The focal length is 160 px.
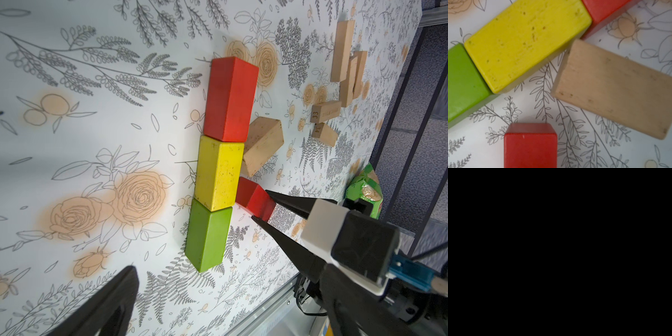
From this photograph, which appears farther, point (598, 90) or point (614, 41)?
point (614, 41)

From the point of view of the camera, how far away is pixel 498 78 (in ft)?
0.251

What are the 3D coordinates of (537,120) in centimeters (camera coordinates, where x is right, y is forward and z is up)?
(-1.6, 10.8, -2.4)

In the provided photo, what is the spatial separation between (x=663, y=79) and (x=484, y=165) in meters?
0.119

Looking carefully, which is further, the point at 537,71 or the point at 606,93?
the point at 537,71

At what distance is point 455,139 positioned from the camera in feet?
0.318

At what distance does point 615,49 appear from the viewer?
0.390 feet

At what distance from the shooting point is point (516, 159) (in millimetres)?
75

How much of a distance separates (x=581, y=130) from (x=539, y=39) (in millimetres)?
66

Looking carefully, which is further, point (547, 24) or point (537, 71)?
point (537, 71)

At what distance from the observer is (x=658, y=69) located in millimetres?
123

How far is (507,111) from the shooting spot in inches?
4.12

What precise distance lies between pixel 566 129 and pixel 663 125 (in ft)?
0.172

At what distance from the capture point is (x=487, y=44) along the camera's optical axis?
0.077 m

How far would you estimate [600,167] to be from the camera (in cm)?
11.3

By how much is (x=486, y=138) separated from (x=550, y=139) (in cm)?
5.4

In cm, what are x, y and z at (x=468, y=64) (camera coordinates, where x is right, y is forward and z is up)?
(-4.7, 7.4, 1.0)

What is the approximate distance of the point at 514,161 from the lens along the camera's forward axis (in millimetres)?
74

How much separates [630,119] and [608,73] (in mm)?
25

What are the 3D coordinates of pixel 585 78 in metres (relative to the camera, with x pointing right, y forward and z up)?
(0.012, 0.084, 0.002)

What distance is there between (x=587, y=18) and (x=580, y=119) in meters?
0.060
